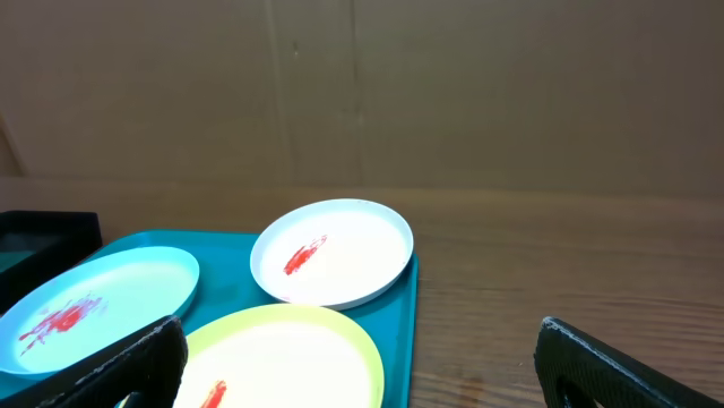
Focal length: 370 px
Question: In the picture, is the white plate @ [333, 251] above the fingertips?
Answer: yes

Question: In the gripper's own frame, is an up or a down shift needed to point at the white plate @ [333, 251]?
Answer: down

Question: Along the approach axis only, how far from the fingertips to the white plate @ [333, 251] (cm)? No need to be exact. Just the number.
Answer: 31

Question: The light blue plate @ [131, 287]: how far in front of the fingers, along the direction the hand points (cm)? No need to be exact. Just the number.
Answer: 27

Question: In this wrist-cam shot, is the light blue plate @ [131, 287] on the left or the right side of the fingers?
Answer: left

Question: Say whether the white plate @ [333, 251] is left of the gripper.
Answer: yes

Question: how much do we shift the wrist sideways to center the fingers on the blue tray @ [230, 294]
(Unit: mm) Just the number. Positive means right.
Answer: -143

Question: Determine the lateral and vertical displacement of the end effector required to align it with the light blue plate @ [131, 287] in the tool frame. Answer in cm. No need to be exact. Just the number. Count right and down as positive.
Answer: (-26, 19)

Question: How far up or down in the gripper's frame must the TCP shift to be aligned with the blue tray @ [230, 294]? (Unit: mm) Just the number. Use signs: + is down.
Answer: 187

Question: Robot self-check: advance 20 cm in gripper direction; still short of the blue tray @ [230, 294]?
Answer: yes

